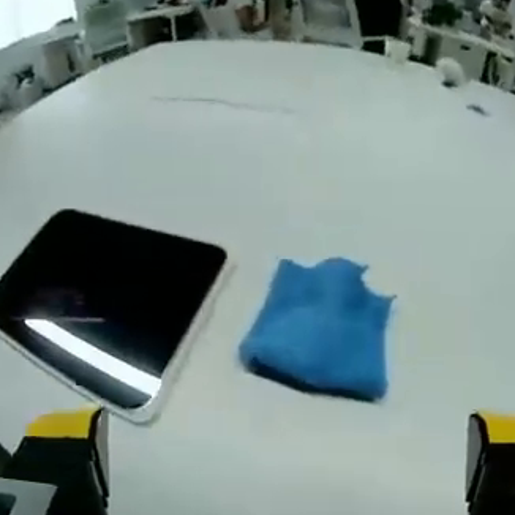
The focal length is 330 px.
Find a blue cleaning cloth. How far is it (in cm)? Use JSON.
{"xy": [319, 329], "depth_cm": 22.2}
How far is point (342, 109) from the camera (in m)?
0.52
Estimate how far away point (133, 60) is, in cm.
86.6
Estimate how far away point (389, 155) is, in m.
0.42
